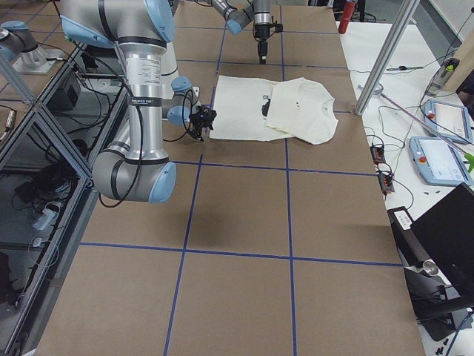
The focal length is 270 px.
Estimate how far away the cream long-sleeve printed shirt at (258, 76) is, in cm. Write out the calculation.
Endpoints: (214, 76), (303, 77)
True size ~ 52.0 cm
Apparent size = sqrt((303 - 214)**2 + (77 - 76)**2) = 89 px
Distance = focal length * true size / apparent size = 270 * 52.0 / 89 = 157.8 cm
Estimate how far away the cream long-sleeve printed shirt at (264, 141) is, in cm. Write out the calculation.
Endpoints: (211, 138), (316, 144)
True size ~ 51.1 cm
Apparent size = sqrt((316 - 211)**2 + (144 - 138)**2) = 105 px
Distance = focal length * true size / apparent size = 270 * 51.1 / 105 = 131.4 cm
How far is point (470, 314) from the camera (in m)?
0.961
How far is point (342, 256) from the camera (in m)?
1.010
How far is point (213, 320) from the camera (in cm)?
89.0
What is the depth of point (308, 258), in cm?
100.8
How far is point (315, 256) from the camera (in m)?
1.013
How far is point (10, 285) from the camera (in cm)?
163.0
